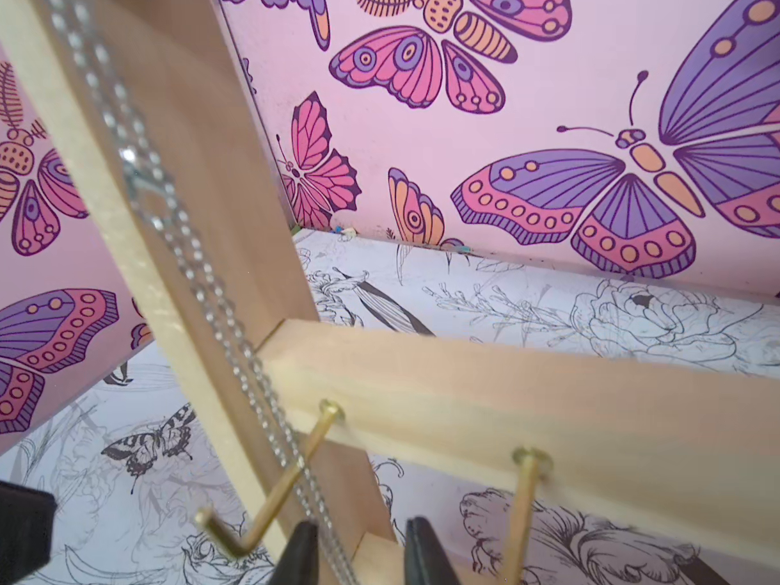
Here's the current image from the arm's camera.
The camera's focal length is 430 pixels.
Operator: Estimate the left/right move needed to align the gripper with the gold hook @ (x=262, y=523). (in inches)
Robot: Left by 0.8 inches
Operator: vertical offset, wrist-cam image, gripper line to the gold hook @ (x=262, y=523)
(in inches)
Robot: Up by 0.5 inches
